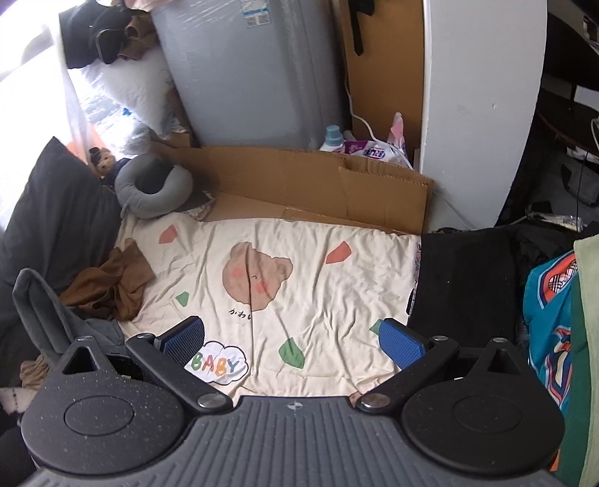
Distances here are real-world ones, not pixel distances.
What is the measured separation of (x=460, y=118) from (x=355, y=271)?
450mm

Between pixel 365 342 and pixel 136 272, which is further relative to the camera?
pixel 136 272

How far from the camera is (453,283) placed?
1.705 ft

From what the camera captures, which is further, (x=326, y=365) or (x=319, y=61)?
(x=319, y=61)

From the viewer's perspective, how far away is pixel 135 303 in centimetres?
73.7

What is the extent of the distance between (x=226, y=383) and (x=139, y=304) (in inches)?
15.19

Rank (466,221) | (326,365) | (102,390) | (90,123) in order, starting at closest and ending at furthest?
(102,390) < (326,365) < (466,221) < (90,123)

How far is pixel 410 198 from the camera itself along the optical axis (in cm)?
63.6

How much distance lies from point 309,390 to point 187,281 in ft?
1.550

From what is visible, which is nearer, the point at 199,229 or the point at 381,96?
the point at 381,96

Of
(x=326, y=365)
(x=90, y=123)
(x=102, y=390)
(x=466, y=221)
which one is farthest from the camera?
(x=90, y=123)

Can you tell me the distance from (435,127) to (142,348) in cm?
62.2

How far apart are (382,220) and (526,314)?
47.2cm

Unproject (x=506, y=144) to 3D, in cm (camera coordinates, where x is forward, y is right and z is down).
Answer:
(44.2, 44.7, -23.4)

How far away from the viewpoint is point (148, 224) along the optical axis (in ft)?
2.863

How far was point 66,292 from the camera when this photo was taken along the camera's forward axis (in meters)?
0.688

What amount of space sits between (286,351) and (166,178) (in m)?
0.728

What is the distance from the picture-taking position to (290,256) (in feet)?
2.544

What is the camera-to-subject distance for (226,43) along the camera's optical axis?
56.7 cm

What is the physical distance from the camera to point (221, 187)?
3.365ft

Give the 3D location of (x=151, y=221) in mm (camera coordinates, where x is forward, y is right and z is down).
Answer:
(877, -513, -109)

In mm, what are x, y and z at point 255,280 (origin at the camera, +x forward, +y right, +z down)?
(747, -115, 72)

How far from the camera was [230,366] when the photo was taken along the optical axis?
0.605 m
